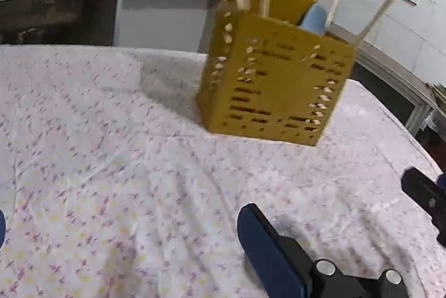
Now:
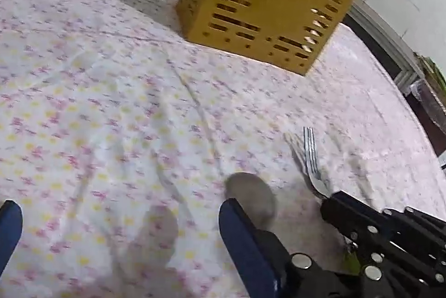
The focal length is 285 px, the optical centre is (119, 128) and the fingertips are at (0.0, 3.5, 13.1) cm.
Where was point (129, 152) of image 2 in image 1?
[164, 236]
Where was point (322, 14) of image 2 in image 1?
[325, 88]
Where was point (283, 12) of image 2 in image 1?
[290, 94]
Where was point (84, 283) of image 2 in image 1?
out of view
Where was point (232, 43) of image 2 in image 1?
[248, 129]
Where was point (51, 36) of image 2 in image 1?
[91, 137]
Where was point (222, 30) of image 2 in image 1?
[238, 118]
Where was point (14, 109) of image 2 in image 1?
[67, 203]
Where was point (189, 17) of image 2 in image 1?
[209, 110]
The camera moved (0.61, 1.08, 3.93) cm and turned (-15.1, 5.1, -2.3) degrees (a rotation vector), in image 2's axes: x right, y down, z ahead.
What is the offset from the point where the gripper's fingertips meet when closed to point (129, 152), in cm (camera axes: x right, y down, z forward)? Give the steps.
Same point in image 1: (164, 236)
Lens distortion: small
Without the rotation = (164, 236) rotated by (15.1, -5.1, 2.3) degrees = (134, 157)
Parallax in x = 134 - 129 = 5 px, too small to triangulate
Depth by eye ≈ 16.1 cm
Right of the camera = (x - centre x) · depth / focal length = (129 - 119) · 16.1 / 285 = 0.6 cm
Down from the camera = (y - centre y) · depth / focal length = (152 - 128) · 16.1 / 285 = 1.4 cm
From the fingertips = (right, down, depth) - fingertips = (0.6, 1.4, 16.1) - (0.0, 3.5, 13.1) = (0.6, -2.1, 3.0) cm
Is that point where the fingertips would close? no
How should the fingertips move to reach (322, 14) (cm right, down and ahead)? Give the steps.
Same point in image 1: (325, 88)
Lens distortion: too large to triangulate
Depth by eye ≈ 20.7 cm
Right of the camera ≈ 19.8 cm
Down from the camera ≈ -11.1 cm
From the fingertips = (right, down, depth) - fingertips = (19.8, -11.1, 20.7) - (0.0, 3.5, 13.1) = (19.8, -14.6, 7.6) cm
Is that point where the fingertips would close? no
